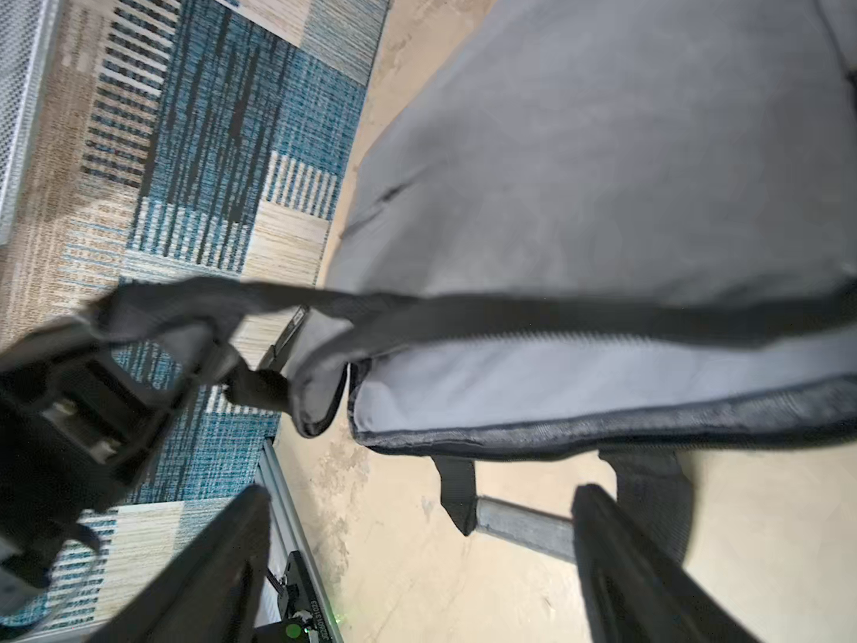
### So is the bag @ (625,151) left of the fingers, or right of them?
Right.

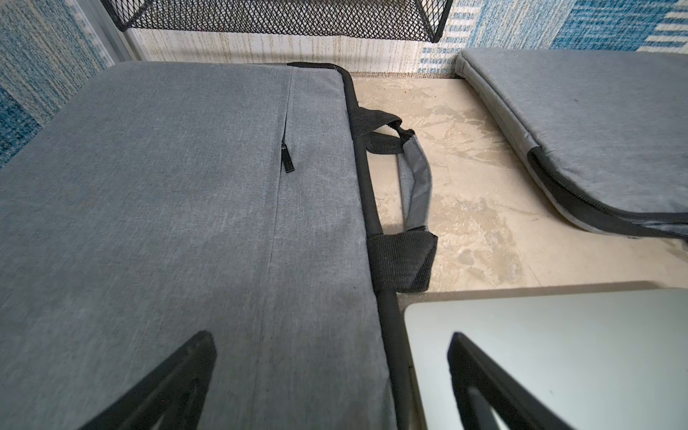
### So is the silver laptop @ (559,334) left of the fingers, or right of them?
Right.

